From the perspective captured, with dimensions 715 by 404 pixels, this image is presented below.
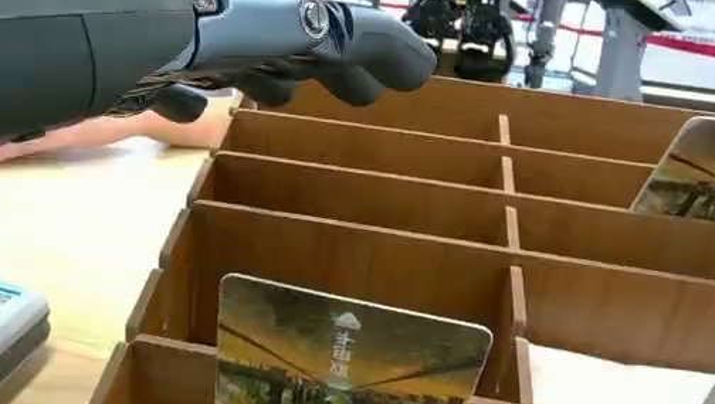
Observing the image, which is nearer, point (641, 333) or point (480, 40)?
point (641, 333)

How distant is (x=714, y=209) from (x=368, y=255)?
0.096 metres

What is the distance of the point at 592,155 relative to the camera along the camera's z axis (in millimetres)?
218

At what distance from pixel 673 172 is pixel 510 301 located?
5.8 cm

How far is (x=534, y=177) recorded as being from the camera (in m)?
0.201

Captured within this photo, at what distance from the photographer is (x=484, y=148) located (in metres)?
0.199

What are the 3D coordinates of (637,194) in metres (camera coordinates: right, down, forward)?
(0.078, -0.002, 0.181)

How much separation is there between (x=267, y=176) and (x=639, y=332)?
112 millimetres

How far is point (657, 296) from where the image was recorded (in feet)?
0.550

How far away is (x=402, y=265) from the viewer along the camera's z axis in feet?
0.555

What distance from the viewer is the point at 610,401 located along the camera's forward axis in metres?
0.153

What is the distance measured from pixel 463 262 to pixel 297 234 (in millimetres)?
46

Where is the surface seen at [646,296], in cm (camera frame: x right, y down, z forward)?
(7.5, 2.5, 16.8)

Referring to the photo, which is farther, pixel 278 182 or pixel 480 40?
pixel 480 40

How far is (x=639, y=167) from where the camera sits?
0.198m

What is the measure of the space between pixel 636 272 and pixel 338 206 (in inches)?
3.24

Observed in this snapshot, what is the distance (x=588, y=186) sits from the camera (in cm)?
20.0

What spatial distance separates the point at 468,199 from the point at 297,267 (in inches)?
2.13

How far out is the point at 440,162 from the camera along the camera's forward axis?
20.2 centimetres

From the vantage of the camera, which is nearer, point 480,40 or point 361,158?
point 361,158

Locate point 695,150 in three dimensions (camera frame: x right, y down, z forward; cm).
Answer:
(8.6, -1.3, 16.7)
